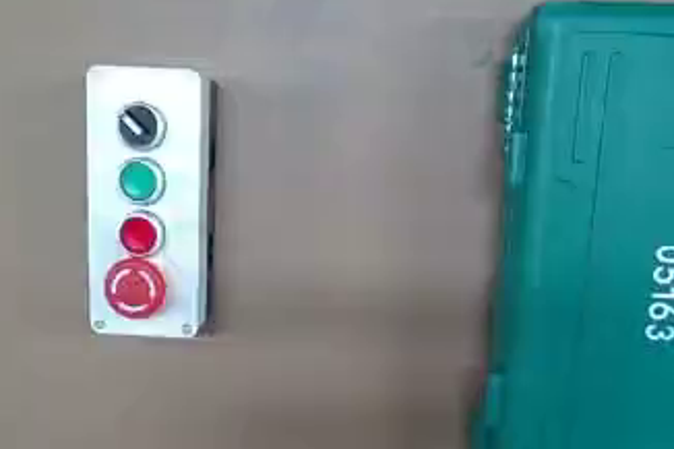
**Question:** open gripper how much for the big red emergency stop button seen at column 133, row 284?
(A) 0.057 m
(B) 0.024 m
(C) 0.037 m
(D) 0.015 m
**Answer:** C

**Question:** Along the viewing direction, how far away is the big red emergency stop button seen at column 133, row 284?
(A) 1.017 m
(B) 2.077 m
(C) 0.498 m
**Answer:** C

